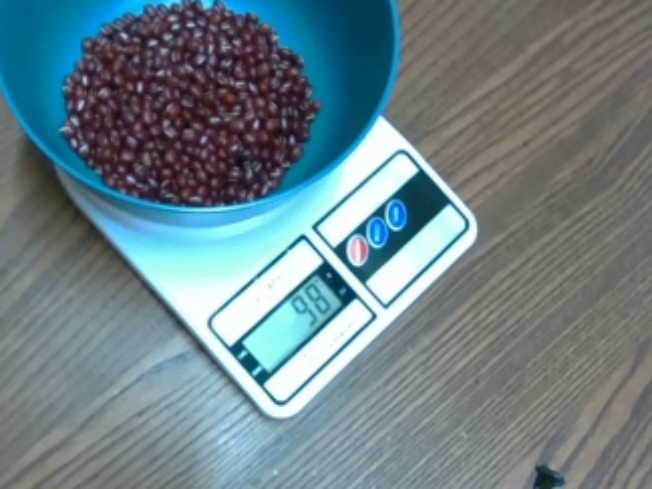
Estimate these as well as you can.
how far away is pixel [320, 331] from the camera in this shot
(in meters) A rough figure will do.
Roughly 0.32 meters.
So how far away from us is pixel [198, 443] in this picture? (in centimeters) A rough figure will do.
Roughly 31 centimeters.
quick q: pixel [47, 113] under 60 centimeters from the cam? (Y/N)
Y.
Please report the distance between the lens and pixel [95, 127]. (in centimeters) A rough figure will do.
Roughly 30 centimeters.
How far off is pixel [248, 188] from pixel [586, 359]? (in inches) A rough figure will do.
Roughly 8 inches.
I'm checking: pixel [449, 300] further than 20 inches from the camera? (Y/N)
N.
